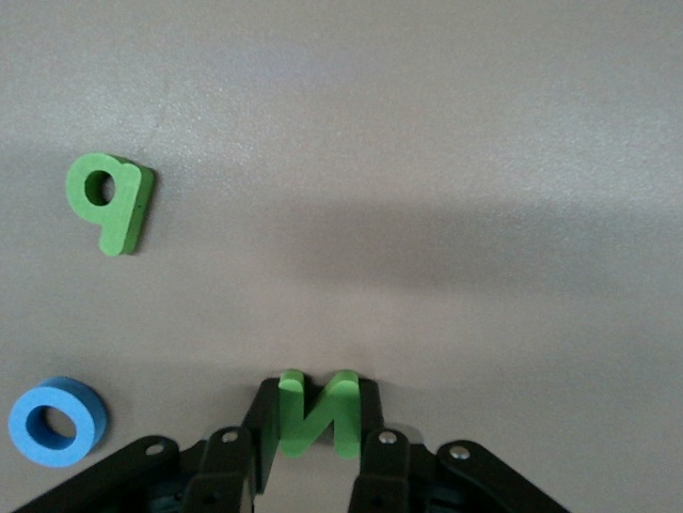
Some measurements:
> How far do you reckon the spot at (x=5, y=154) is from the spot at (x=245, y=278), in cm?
9.2
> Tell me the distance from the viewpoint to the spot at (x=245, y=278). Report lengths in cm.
14.9
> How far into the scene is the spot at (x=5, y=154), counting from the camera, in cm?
14.2
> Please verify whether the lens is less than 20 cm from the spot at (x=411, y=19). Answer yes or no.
yes
